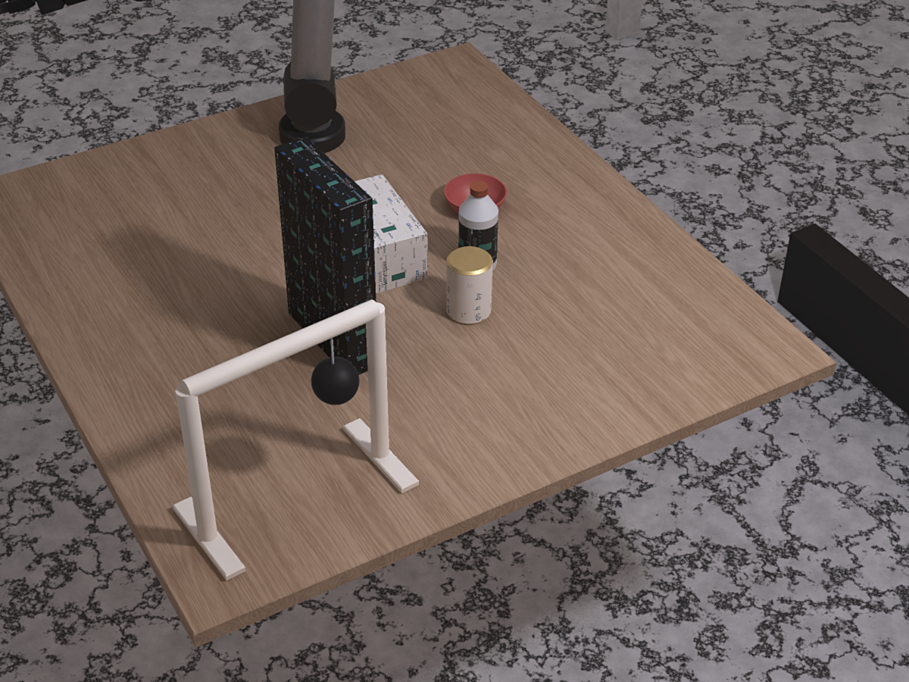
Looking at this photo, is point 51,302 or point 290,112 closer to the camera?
point 51,302

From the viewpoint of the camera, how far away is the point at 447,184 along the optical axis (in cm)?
268.2

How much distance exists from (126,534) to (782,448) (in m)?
1.54

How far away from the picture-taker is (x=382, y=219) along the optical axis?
98.61 inches

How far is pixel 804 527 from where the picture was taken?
11.045 ft

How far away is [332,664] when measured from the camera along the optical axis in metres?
3.07

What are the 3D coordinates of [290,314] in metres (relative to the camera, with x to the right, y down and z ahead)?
(-0.270, -0.043, 2.463)

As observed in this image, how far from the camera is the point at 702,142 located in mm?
4548

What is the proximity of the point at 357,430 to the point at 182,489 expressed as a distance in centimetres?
27.2

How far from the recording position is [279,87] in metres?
4.77

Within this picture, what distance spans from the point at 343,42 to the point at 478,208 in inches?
105.12

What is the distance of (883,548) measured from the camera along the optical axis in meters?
3.32

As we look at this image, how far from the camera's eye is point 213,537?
6.812ft

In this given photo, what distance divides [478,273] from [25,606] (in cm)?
141.4

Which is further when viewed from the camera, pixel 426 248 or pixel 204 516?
pixel 426 248

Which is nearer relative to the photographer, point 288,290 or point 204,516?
point 204,516

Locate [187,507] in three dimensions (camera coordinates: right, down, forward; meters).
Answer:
(-0.379, 0.236, 2.124)
